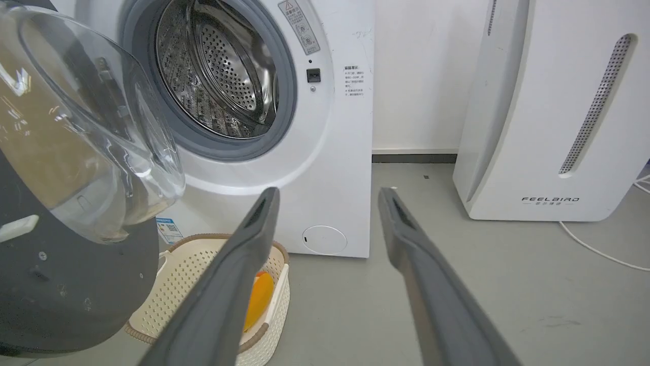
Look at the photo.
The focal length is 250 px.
Operator: How much farther from the camera is the surface at (296, 270) than the surface at (265, 306)?
a. 7.4 cm
b. 12.1 cm
c. 19.7 cm
Robot: b
Operator: Estimate how far from the lens the white appliance lettered FEELBIRD located at (548, 127) is.
a. 245.6 cm
b. 113.8 cm
c. 52.7 cm
Robot: c
Operator: From the camera's point of view, how much farther is the surface at (434, 46) than the surface at (213, 277)?
a. 32.5 cm
b. 70.4 cm
Robot: b
Operator: Is the surface at (326, 60) more in the foreground than the surface at (480, 273)?
a. Yes
b. No
Robot: a
Operator: How far back from the lens is the surface at (544, 220)?
a. 119.5 cm
b. 22.8 cm
c. 39.6 cm
d. 68.8 cm
Robot: d
